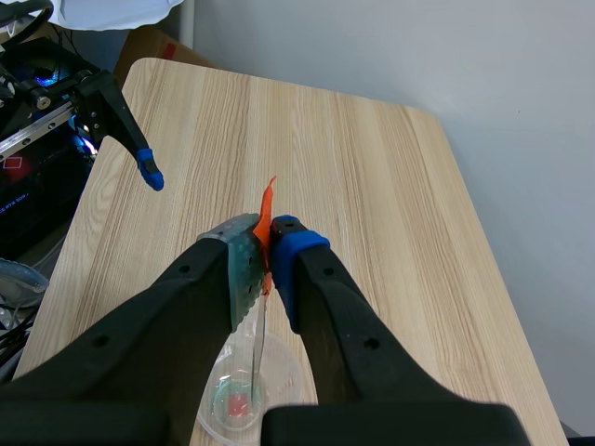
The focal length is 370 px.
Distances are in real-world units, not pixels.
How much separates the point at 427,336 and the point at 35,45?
1.194 metres

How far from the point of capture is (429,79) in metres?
0.733

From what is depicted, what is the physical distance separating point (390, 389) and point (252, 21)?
962 mm

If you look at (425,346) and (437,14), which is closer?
(425,346)

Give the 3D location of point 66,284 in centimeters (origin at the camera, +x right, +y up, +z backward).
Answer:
(-25.7, -6.9, -39.0)

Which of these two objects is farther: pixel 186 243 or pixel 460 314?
pixel 460 314

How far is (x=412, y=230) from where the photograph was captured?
0.568 metres

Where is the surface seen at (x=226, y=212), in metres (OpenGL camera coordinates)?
(-0.105, 0.012, -0.499)

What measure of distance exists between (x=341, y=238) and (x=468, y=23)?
462 mm

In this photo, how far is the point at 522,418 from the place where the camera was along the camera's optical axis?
436 mm

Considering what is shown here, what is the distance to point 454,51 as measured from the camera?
0.680 m

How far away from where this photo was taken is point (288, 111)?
655mm

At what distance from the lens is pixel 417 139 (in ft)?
2.323

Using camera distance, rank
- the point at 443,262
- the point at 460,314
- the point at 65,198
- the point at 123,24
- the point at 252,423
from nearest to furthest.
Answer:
the point at 252,423, the point at 460,314, the point at 443,262, the point at 123,24, the point at 65,198

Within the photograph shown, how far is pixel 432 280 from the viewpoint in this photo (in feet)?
1.717

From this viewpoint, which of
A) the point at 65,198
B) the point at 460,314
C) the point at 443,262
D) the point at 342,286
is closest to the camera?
the point at 342,286

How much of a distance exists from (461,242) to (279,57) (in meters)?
0.614

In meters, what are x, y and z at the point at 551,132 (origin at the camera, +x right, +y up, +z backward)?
(0.465, 0.166, -0.671)

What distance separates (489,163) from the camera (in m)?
0.769

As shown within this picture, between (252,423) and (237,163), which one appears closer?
(252,423)

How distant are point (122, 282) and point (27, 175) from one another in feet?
2.785

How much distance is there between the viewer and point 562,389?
1032mm

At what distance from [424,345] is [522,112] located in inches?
19.58
